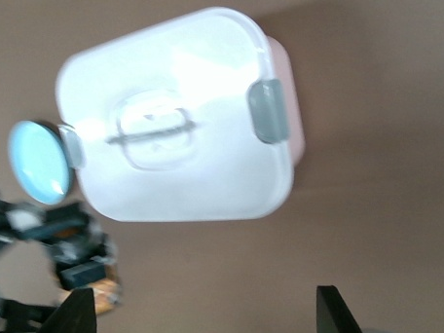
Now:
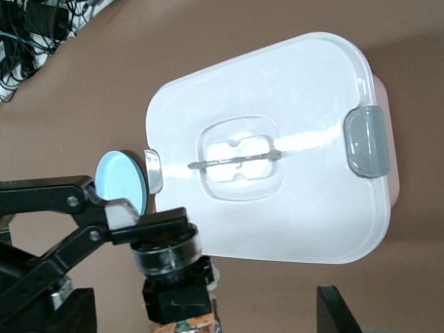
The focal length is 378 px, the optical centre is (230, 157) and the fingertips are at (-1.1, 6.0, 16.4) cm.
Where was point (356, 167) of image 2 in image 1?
[261, 135]
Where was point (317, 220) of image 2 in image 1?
[231, 183]
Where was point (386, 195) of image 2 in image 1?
[288, 156]
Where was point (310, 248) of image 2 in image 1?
[226, 208]
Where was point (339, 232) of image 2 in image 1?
[250, 192]
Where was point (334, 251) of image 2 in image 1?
[247, 208]
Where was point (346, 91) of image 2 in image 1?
[247, 65]
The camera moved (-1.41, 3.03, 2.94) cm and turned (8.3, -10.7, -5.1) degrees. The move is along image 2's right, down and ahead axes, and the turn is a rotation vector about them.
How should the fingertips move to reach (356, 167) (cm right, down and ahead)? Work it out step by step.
Match in image 1: (261, 135)
Lens distortion: small
With the camera's turn undone = (261, 135) rotated by (-8.3, 10.7, 5.1) degrees = (334, 196)
Disparity in y = 196 - 167 = 29 px
Pixels from centre = 196 - 157 = 39 px
Depth = (focal length * move down - pixels from centre * move ahead) / disparity = (378 * 3.03 - 39 * 2.94) / 29 = (1145.34 - 114.66) / 29 = 1030.68 / 29 = 35.5 cm
Right of the camera = (x - centre x) * depth / focal length = (356 - 230) * 35.5 / 378 = 11.8 cm
Down from the camera = (y - centre y) * depth / focal length = (167 - 157) * 35.5 / 378 = 0.9 cm
From the fingertips = (right, down, depth) - fingertips = (11.8, 0.9, 35.5) - (-1.1, 6.0, 16.4) = (12.9, -5.1, 19.1) cm
If I closed now, would that point be between the fingertips? no
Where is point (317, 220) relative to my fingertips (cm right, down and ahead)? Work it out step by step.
Match in image 1: (231, 183)
Lens distortion: small
With the camera's turn undone = (231, 183) rotated by (-8.3, 10.7, 5.1) degrees = (298, 243)
Disparity in y = 243 - 220 = 23 px
Pixels from centre = 243 - 157 = 86 px
Depth = (focal length * move down - pixels from centre * move ahead) / disparity = (378 * 3.03 - 86 * 2.94) / 23 = (1145.34 - 252.84) / 23 = 892.5 / 23 = 38.8 cm
Right of the camera = (x - centre x) * depth / focal length = (317 - 230) * 38.8 / 378 = 8.9 cm
Down from the camera = (y - centre y) * depth / focal length = (220 - 157) * 38.8 / 378 = 6.5 cm
From the fingertips = (right, down, depth) - fingertips = (8.9, 6.5, 38.8) - (-1.1, 6.0, 16.4) = (10.0, 0.5, 22.4) cm
If I closed now, would that point be between the fingertips? no
